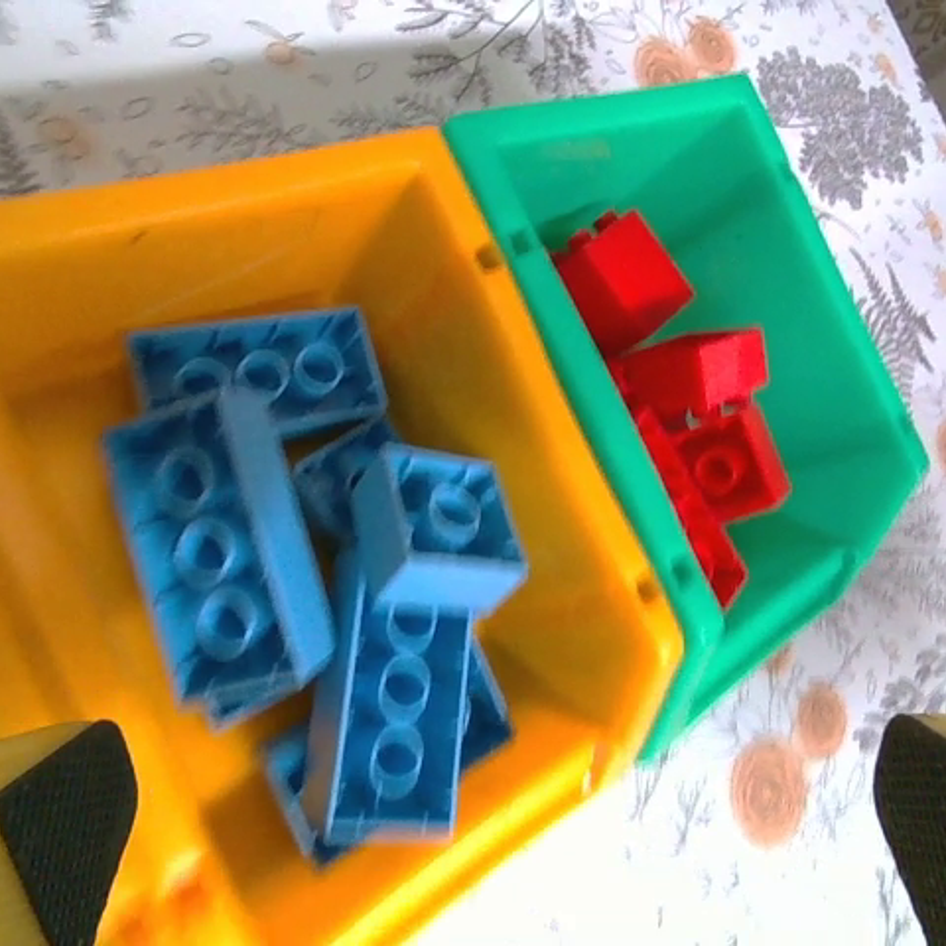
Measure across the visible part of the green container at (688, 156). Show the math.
Actual size ≈ 18.0 cm
Edge pixels: (621, 94), (793, 633)
Size in pixels = √((793 − 621)² + (633 − 94)²) = 566 px
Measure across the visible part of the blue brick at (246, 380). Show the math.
Actual size ≈ 6.2 cm
Edge pixels: (140, 392), (377, 366)
Size in pixels = √((377 − 140)² + (392 − 366)²) = 238 px
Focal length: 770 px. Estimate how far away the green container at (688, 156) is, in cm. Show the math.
Depth = focal length × actual size / size in pixels = 770 × 18.0 / 566 = 24.5 cm
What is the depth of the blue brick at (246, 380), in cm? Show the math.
Depth = focal length × actual size / size in pixels = 770 × 6.2 / 238 = 20.1 cm
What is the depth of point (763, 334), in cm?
26.2
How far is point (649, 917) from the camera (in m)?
0.254
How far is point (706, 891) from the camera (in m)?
0.267
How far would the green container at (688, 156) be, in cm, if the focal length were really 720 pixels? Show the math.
Depth = focal length × actual size / size in pixels = 720 × 18.0 / 566 = 22.9 cm
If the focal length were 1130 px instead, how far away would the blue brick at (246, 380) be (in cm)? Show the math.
Depth = focal length × actual size / size in pixels = 1130 × 6.2 / 238 = 29.4 cm
